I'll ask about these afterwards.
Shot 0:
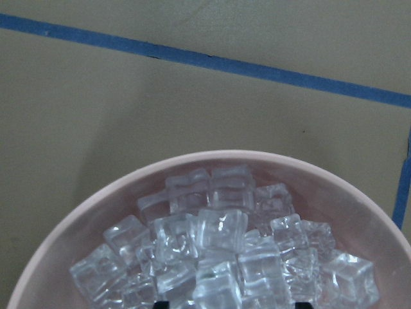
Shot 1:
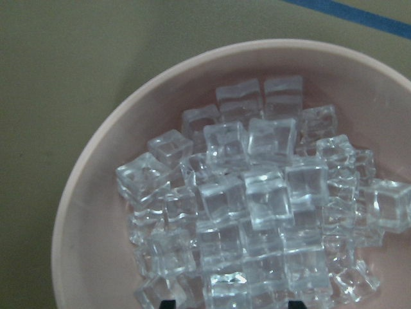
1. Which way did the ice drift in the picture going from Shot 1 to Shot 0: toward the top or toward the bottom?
toward the bottom
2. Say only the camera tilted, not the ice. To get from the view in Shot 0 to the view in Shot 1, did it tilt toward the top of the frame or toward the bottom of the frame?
toward the bottom of the frame
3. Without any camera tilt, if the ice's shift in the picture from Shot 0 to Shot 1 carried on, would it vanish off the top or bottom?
top
